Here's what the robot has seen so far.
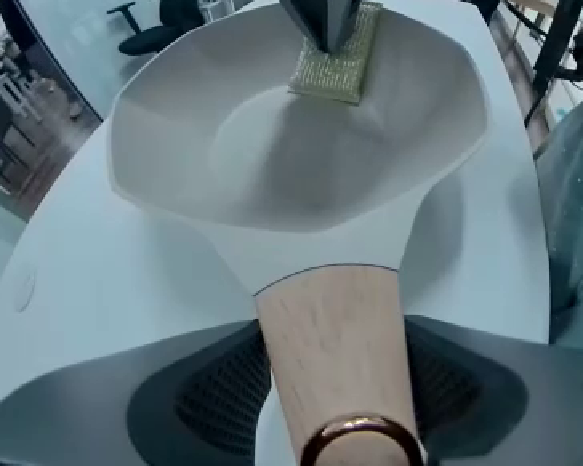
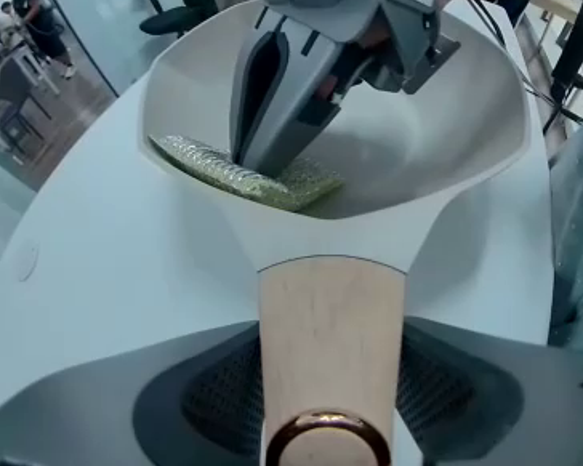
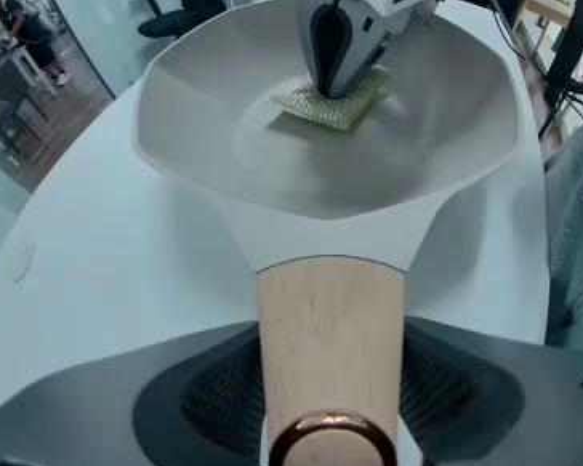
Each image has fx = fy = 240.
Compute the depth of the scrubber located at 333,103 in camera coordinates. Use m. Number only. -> 0.22
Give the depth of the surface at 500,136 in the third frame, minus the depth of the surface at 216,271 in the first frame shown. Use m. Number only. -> -0.08
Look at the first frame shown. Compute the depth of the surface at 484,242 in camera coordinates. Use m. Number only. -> 0.17
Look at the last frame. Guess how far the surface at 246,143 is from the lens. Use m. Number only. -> 0.24
